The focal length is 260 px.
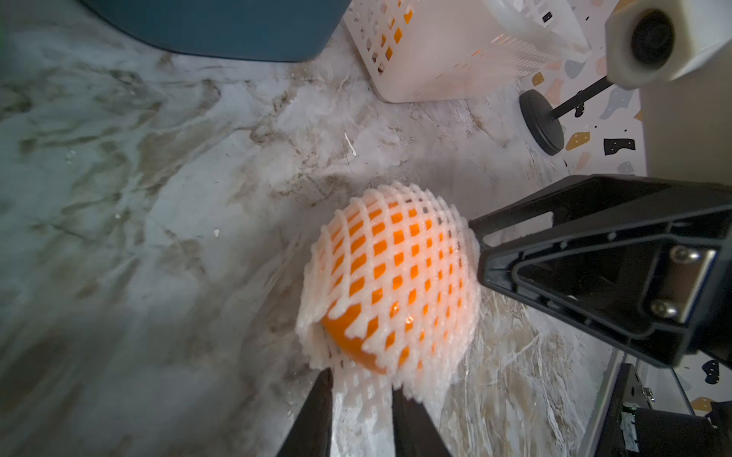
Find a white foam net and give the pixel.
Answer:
(395, 253)

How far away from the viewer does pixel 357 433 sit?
131mm

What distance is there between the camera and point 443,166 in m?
0.243

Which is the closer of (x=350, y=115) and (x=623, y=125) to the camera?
(x=350, y=115)

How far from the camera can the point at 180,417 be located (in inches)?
3.81

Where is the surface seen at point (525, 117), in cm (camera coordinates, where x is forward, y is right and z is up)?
(41.0, 26.3, 17.9)

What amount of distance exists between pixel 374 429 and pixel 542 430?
17.8 centimetres

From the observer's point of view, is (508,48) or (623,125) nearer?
(508,48)

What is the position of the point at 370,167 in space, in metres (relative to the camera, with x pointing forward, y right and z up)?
(0.189, 0.006, 0.048)

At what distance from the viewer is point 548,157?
0.424 m

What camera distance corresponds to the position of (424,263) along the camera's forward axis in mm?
105

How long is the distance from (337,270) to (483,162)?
26.0 cm

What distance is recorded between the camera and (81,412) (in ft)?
0.276

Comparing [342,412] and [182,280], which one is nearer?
[182,280]

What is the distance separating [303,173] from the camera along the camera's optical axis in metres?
0.157

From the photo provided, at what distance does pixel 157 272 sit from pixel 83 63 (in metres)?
0.092

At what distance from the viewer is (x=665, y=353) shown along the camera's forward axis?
0.342 feet

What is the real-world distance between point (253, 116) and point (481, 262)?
14.4 cm
